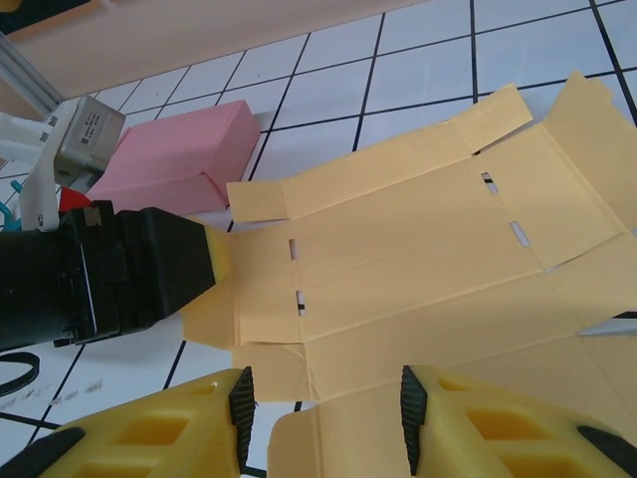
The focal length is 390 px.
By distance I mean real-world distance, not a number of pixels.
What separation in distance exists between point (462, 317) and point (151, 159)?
1.008 feet

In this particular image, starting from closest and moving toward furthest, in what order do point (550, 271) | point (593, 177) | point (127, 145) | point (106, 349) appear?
point (550, 271), point (593, 177), point (106, 349), point (127, 145)

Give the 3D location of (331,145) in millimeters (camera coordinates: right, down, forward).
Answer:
(12, -88, 358)

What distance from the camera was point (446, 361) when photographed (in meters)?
0.211

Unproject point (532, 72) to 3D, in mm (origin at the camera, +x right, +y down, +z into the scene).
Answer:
(178, -142, 323)

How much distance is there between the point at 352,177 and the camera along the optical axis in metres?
0.322

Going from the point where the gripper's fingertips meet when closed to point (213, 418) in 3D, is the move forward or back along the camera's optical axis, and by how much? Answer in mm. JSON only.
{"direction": "back", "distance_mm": 25}

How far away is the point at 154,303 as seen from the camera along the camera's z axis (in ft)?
0.664

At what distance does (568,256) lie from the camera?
221 millimetres

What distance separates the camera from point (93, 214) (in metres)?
0.185

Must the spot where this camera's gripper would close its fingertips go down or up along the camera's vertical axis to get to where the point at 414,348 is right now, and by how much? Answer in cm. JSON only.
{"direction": "down", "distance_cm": 2.5}

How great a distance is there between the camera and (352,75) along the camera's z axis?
417 millimetres

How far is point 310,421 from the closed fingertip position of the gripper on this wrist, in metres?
0.140

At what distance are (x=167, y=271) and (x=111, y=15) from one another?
586 millimetres

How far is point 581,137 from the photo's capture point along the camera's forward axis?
0.824 feet

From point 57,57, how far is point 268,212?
0.625m

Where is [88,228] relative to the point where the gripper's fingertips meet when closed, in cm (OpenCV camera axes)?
(-10.9, -4.1, 8.9)

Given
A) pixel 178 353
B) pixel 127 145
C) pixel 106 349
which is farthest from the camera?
pixel 127 145

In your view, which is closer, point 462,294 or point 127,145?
point 462,294

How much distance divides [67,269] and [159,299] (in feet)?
0.146

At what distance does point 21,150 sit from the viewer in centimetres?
20.4

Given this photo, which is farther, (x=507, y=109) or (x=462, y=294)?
(x=507, y=109)

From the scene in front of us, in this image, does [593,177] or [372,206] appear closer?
[593,177]

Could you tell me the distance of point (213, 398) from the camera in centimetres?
7.4

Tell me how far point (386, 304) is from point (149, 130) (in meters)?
0.317

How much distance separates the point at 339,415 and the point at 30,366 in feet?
0.907

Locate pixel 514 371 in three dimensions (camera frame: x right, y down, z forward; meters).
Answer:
(0.099, 0.065, 0.197)
